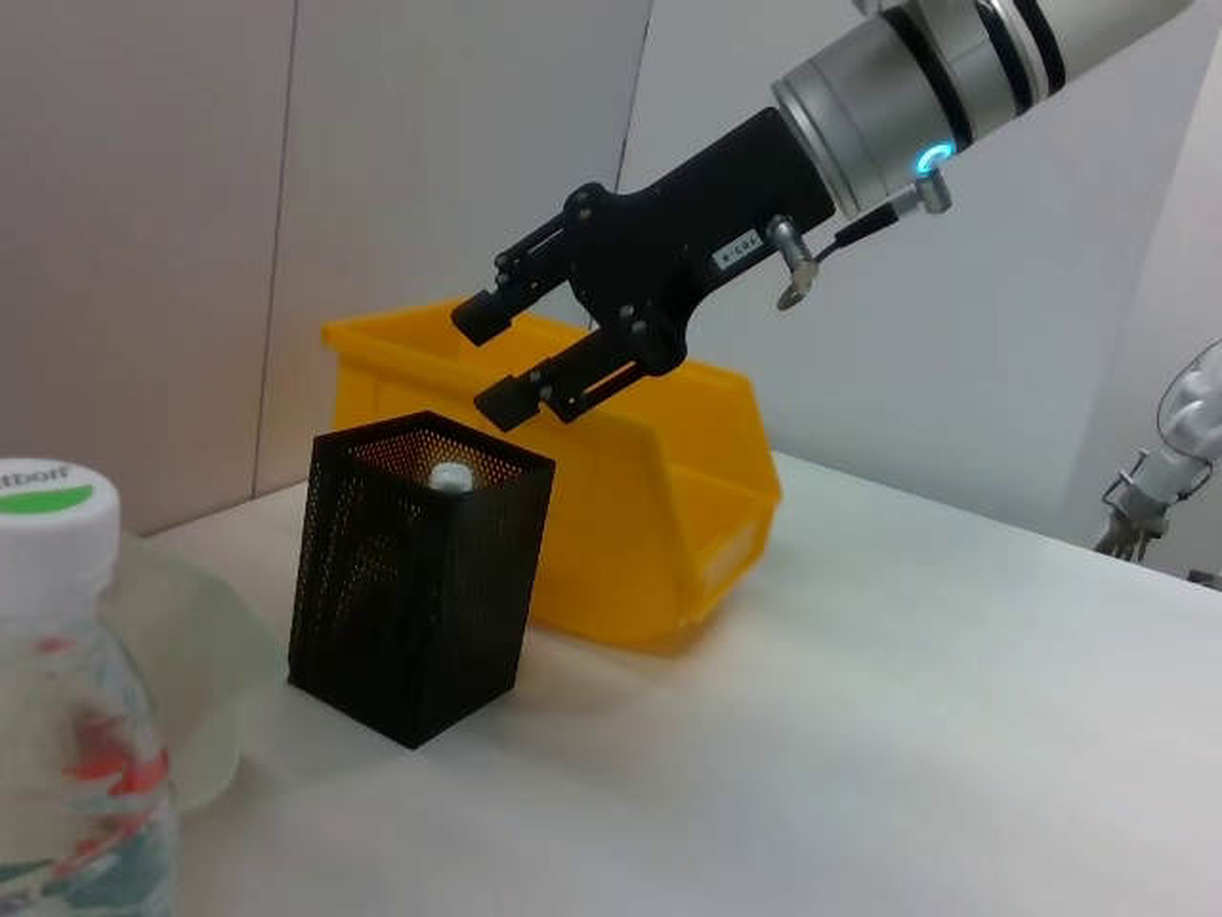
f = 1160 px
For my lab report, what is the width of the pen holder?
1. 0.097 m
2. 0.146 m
1

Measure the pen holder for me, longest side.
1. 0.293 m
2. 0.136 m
2

